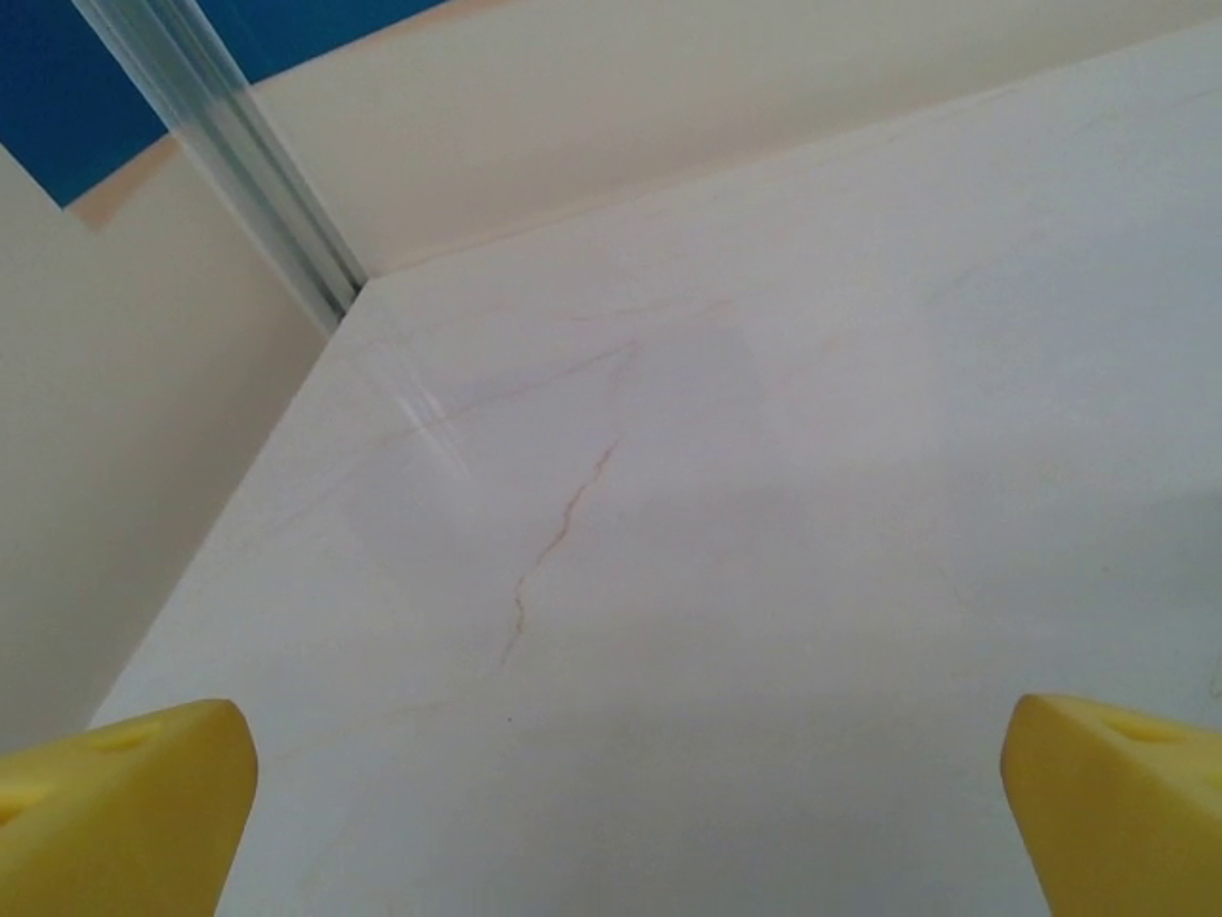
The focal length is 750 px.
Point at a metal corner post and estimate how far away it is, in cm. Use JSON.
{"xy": [239, 161], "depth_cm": 48.1}
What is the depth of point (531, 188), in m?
0.49
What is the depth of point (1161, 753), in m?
0.07
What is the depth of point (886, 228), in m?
0.33
